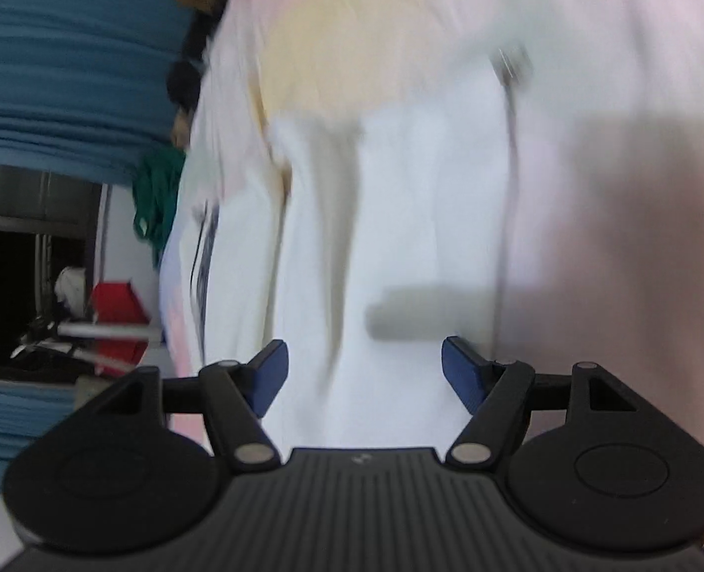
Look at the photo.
[INFO] sensor-to-surface at column 330, row 42 distance (cm): 28.6
[INFO] depth at the surface at column 460, row 209 (cm): 17.4
[INFO] dist the surface at column 142, row 330 to the surface at column 468, row 196 (cm): 134.8
[INFO] point-to-point distance the surface at column 588, row 282–the surface at column 330, row 42 (cm): 29.4
[INFO] the surface at column 120, row 6–the surface at column 186, row 113 distance (cm): 77.7
[INFO] distant one of the surface at column 142, row 330, the surface at column 588, row 282: surface at column 142, row 330
[INFO] closer: the surface at column 120, row 6 or the surface at column 468, row 196: surface at column 468, row 196
[INFO] the surface at column 186, row 113 camera range (cm): 143.4
